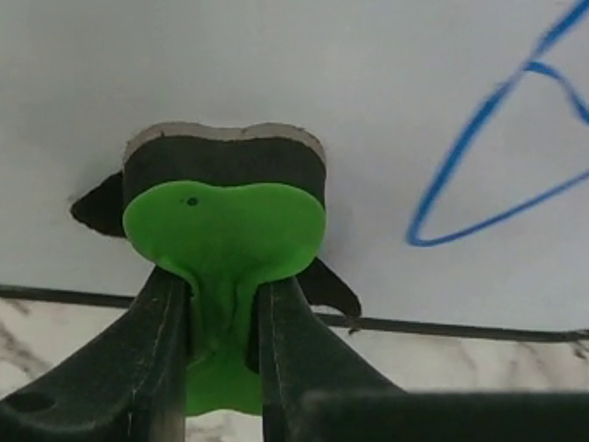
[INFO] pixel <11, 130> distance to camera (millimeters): 140
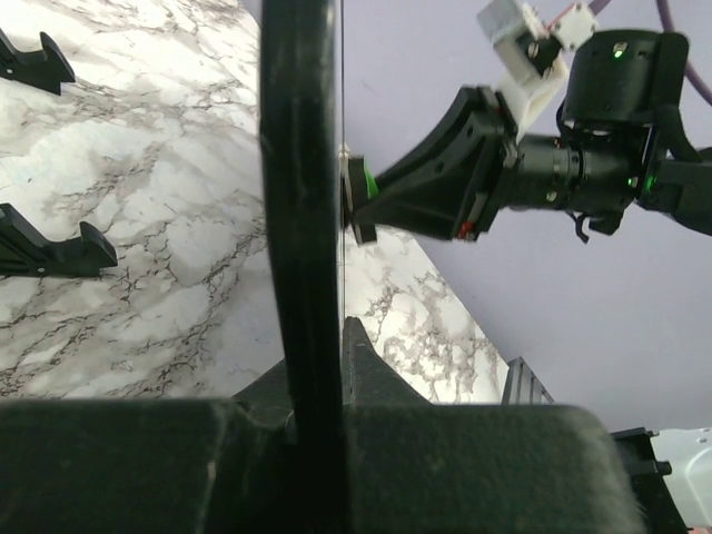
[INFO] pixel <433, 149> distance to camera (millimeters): 322
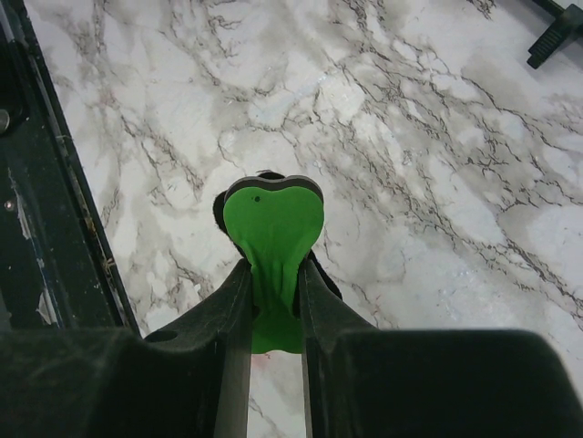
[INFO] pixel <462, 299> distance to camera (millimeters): 243
